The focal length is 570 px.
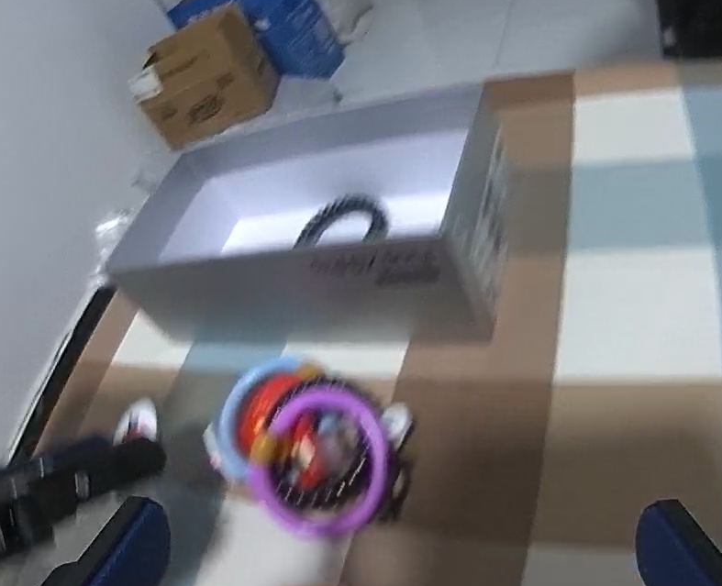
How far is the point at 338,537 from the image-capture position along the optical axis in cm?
18.7

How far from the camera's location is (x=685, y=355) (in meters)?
0.174

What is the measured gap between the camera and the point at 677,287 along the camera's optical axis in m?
0.192

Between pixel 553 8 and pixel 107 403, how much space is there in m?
1.385

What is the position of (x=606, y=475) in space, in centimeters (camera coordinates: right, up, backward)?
(7.8, -5.7, -16.1)

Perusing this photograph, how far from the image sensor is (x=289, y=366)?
235 mm

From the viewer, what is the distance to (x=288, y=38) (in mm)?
1261

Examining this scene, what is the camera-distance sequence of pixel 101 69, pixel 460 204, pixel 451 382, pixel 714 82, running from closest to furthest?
pixel 460 204, pixel 451 382, pixel 714 82, pixel 101 69

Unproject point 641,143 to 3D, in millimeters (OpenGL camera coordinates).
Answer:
(137, 77, -250)

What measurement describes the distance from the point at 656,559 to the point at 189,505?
19.3 centimetres

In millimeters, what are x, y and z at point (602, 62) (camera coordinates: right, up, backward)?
(482, 484, -1020)

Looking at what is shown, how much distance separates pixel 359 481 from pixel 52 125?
1113 millimetres

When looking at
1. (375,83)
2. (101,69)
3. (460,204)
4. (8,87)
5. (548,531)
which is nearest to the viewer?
(548,531)

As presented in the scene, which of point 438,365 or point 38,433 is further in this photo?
point 38,433

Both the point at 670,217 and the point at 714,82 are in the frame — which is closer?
the point at 670,217

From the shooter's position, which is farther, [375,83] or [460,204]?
[375,83]

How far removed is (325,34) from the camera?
1377 mm

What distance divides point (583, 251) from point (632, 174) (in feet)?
0.177

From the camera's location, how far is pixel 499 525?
0.544 ft

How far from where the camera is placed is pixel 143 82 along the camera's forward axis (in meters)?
1.080

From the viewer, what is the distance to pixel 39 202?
0.988 m

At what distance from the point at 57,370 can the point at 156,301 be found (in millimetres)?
892

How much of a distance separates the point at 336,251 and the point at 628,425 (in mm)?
116
